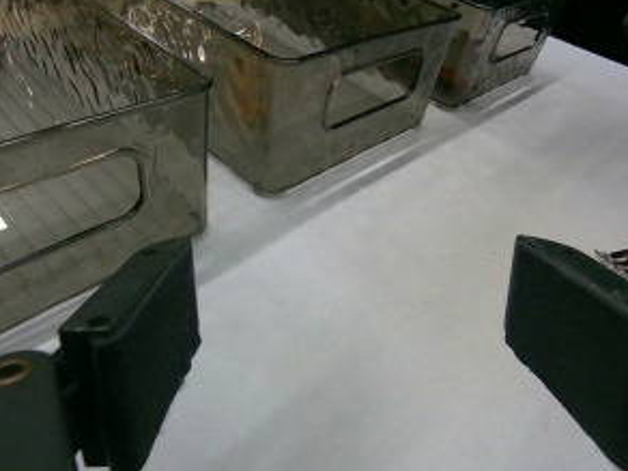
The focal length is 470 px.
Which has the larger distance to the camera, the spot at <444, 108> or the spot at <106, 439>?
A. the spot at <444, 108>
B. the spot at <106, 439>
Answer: A. the spot at <444, 108>
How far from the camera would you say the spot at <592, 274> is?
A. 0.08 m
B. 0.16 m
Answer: A. 0.08 m
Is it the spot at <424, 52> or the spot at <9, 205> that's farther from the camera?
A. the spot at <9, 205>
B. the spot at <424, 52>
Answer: B. the spot at <424, 52>
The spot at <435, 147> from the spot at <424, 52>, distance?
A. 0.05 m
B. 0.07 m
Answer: B. 0.07 m
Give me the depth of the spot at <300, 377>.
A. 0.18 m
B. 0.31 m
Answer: A. 0.18 m
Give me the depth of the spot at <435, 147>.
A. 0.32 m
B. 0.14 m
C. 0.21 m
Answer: A. 0.32 m
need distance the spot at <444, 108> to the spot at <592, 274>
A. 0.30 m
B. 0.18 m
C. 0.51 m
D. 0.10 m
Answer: A. 0.30 m
